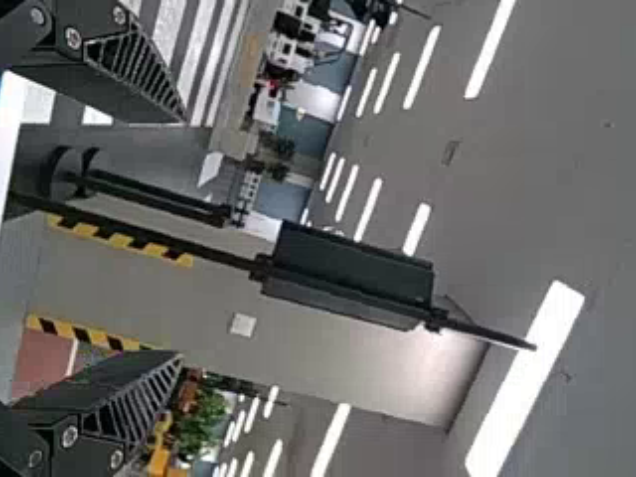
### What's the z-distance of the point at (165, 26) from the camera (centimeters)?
294.2 cm.

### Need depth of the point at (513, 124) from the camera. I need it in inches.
123.4 in.

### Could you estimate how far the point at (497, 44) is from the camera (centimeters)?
376.9 cm.

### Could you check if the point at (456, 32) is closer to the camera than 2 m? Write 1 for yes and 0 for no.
0

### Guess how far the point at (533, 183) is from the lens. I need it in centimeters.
268.4 cm.

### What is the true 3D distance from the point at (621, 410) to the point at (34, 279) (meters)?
2.761 m.

